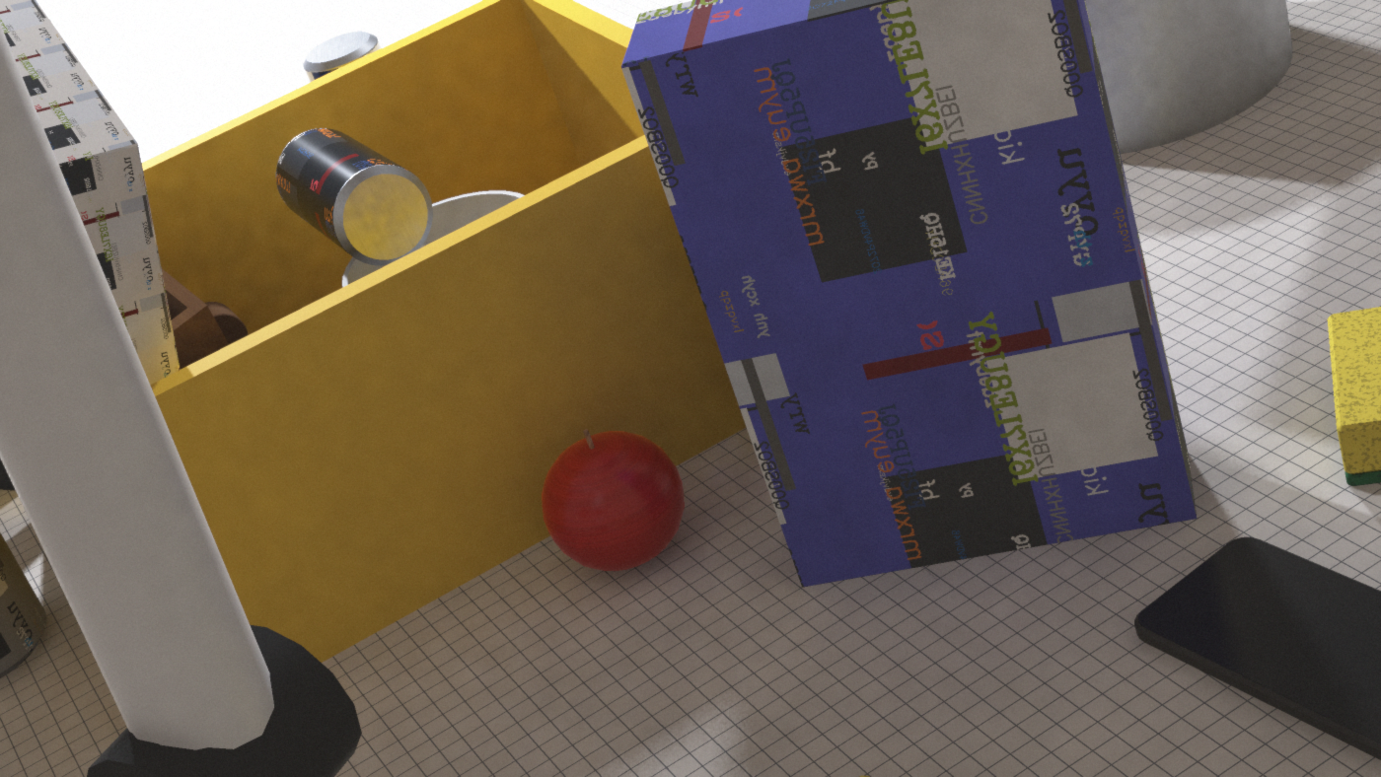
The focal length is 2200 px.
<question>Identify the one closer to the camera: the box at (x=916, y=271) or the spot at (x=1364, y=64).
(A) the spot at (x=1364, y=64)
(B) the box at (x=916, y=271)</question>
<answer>B</answer>
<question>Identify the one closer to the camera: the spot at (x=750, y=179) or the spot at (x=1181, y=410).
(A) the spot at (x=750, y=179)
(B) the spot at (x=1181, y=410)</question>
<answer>A</answer>
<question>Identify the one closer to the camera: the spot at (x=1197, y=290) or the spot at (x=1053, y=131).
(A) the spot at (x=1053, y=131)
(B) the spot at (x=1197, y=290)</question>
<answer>A</answer>
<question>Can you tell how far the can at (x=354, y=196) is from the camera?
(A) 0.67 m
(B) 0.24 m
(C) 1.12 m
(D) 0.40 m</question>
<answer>C</answer>
